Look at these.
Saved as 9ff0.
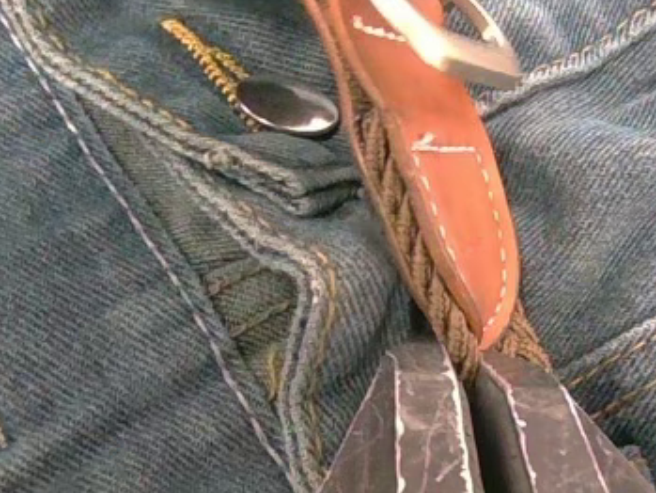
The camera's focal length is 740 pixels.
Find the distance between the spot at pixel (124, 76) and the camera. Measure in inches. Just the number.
4.9

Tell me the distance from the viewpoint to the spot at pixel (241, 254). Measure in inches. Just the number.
4.5

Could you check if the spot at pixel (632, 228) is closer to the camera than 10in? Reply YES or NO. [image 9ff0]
YES.

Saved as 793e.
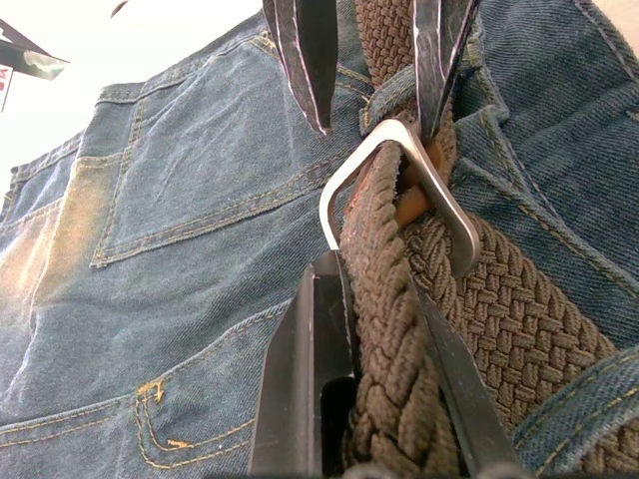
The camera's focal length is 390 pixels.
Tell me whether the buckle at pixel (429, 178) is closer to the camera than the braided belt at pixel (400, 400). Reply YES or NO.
NO.

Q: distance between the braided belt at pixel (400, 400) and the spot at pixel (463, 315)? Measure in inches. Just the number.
1.7

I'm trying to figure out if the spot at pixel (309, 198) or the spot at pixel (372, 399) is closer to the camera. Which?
spot at pixel (372, 399)

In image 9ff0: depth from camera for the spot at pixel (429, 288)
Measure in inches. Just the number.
3.8

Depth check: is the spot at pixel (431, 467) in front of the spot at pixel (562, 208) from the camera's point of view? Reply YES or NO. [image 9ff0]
YES.

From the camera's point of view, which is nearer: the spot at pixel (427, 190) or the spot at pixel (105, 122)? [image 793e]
spot at pixel (427, 190)

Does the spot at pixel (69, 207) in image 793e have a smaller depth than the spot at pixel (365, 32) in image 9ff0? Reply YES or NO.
NO.

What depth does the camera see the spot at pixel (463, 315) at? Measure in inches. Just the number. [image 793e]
3.6

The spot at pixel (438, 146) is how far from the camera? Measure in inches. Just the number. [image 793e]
4.2

